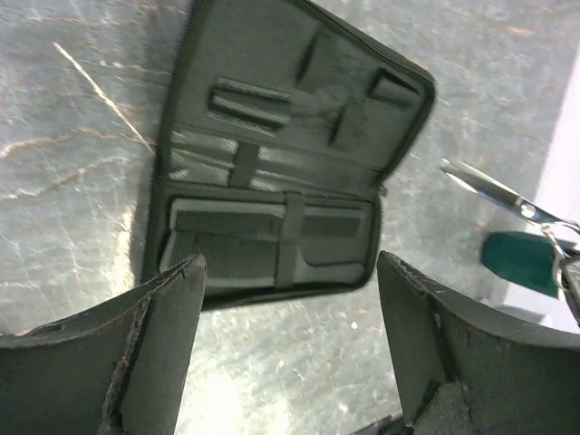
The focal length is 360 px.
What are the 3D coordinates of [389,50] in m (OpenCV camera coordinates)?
(0.070, -0.126, 0.263)

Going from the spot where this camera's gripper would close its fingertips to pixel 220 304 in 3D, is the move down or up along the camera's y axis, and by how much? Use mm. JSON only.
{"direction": "down", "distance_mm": 41}

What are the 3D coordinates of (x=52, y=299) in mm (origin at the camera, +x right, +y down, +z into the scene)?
(-135, 45, 195)

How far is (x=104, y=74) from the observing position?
0.611 feet

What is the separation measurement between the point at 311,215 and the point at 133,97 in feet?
0.506

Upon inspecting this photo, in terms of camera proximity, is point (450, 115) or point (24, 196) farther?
point (450, 115)

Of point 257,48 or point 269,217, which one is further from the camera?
point 269,217

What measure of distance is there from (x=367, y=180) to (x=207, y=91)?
171 mm

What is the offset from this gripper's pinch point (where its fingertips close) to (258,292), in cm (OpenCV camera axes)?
(-2.6, 3.7, 11.9)

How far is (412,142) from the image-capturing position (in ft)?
1.063

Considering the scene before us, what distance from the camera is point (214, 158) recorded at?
0.750ft

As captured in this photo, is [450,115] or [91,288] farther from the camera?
[450,115]

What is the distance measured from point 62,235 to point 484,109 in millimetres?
483

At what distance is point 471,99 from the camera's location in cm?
43.2

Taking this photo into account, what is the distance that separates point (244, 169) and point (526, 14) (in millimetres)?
481

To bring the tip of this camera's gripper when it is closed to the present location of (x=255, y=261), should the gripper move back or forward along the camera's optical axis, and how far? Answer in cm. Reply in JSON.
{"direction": "forward", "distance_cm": 10.9}

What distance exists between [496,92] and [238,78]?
406mm

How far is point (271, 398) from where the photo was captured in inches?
12.85

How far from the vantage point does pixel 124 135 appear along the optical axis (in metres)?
0.199

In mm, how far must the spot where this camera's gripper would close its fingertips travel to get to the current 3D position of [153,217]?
104

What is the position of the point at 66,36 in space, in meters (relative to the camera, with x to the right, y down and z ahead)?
(-0.112, -0.089, 0.172)

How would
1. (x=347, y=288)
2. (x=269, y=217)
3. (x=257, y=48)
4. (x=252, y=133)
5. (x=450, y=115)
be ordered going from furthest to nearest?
(x=450, y=115) → (x=347, y=288) → (x=269, y=217) → (x=252, y=133) → (x=257, y=48)

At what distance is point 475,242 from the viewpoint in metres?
0.536

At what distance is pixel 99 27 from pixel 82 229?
10.7cm

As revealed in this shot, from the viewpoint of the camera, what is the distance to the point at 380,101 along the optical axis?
28.0 centimetres

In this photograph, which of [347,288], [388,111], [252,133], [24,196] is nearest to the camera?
[24,196]

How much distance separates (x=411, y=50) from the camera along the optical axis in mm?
339
